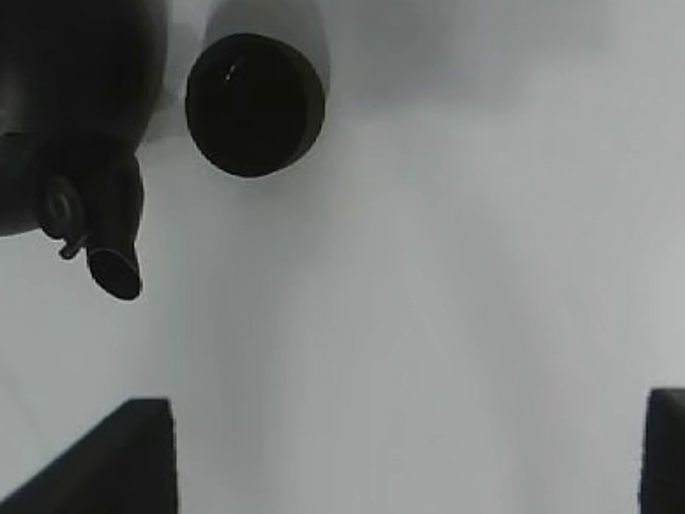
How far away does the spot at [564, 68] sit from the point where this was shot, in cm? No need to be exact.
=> 30 cm
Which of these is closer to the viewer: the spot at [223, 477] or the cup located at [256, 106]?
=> The cup located at [256, 106]
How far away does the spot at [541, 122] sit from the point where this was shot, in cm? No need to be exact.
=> 31 cm
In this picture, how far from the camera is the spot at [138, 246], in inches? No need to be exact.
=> 15 in
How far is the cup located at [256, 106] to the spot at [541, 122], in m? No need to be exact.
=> 0.10 m
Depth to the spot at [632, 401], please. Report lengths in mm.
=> 311 mm
